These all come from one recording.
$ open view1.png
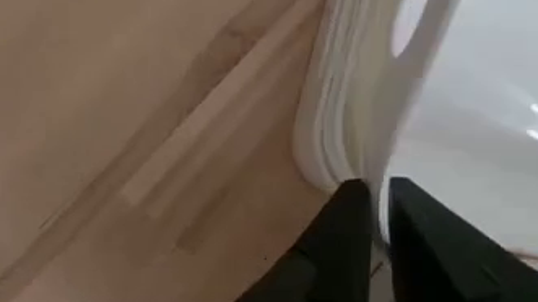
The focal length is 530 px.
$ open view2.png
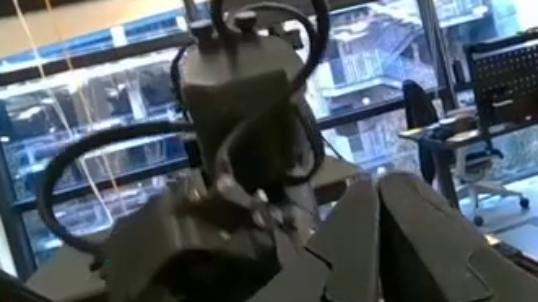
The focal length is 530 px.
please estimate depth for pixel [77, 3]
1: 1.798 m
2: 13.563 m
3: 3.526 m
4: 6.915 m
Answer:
3: 3.526 m
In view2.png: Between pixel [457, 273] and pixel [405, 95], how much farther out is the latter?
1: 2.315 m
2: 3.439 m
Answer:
2: 3.439 m
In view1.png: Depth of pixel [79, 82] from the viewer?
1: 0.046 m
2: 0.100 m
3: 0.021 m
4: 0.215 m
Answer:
4: 0.215 m
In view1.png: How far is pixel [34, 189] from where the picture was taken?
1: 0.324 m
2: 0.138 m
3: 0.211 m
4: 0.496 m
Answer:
3: 0.211 m
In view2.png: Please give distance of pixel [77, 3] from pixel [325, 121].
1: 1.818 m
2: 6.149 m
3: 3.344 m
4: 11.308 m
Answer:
1: 1.818 m
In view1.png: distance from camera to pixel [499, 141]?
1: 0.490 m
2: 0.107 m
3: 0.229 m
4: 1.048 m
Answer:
3: 0.229 m
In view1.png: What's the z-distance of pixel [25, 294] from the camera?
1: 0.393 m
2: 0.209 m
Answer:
2: 0.209 m
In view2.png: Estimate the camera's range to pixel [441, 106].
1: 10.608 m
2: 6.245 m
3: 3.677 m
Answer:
3: 3.677 m
